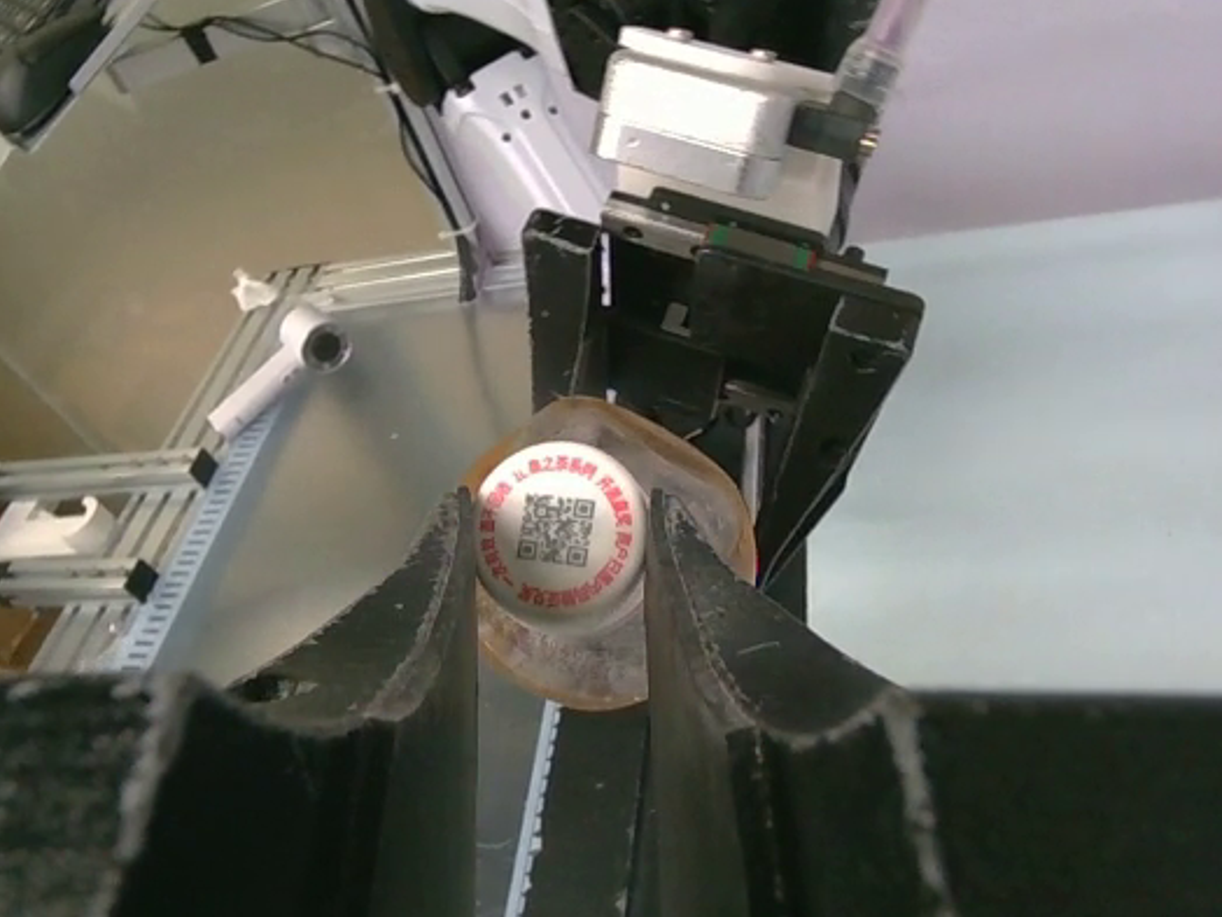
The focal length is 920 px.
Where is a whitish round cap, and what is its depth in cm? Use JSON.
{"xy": [560, 509], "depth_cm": 13.9}
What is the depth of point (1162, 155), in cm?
76.0
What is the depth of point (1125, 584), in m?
0.53
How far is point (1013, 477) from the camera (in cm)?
60.7
